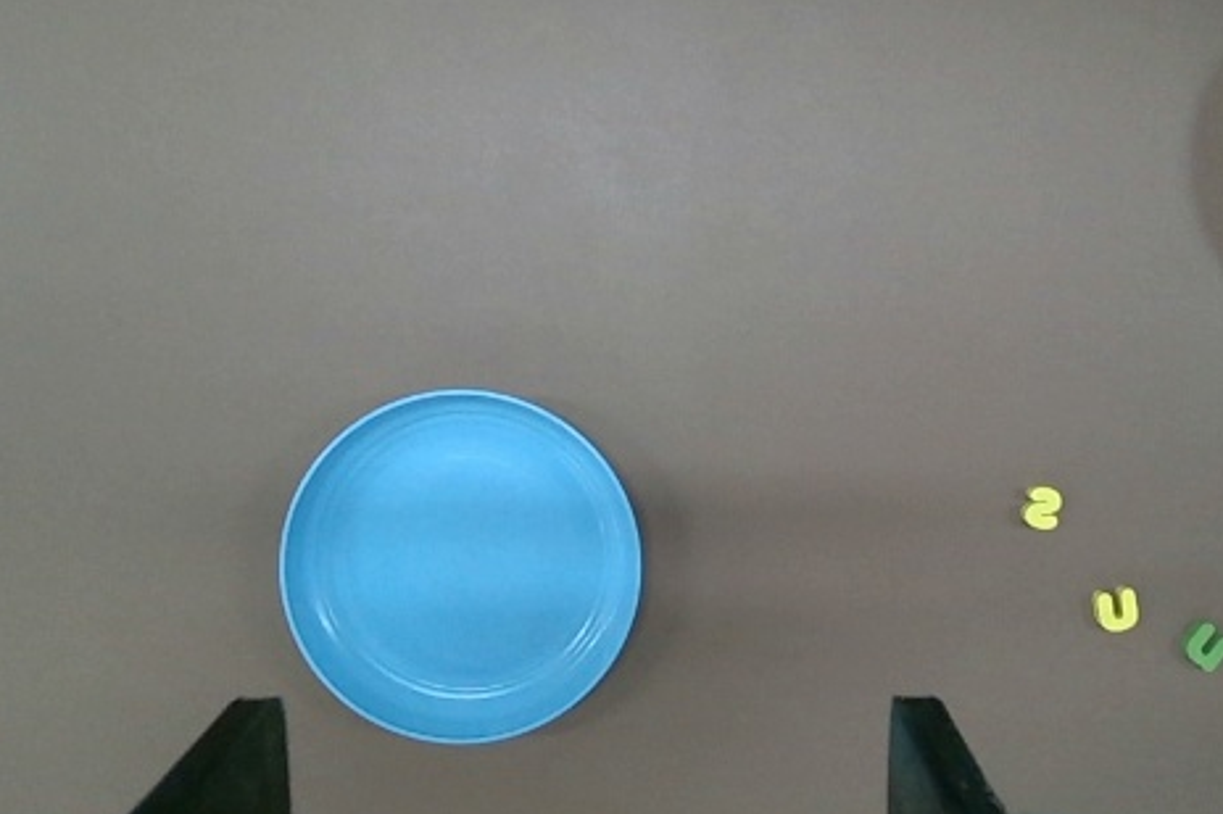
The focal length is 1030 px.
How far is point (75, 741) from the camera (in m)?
0.582
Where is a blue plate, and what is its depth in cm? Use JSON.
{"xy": [465, 551], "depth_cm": 58.2}
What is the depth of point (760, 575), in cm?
59.4
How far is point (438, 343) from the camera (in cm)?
58.1
